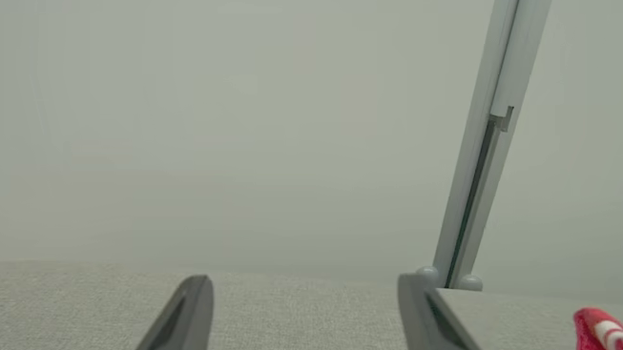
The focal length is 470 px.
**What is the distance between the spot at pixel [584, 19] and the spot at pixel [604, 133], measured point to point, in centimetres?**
16.0

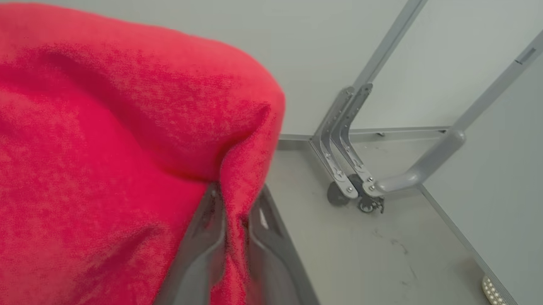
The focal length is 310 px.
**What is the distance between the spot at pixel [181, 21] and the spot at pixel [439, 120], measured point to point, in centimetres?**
91.0

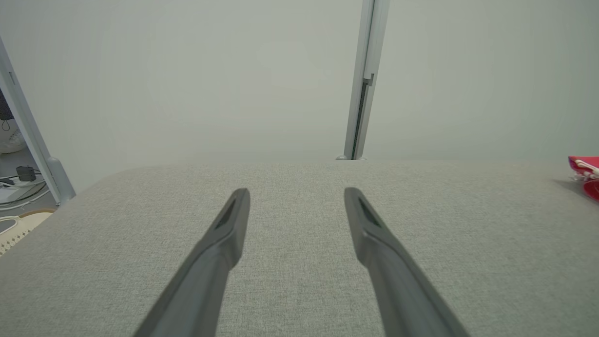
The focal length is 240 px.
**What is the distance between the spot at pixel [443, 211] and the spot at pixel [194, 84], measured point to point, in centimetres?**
70.1

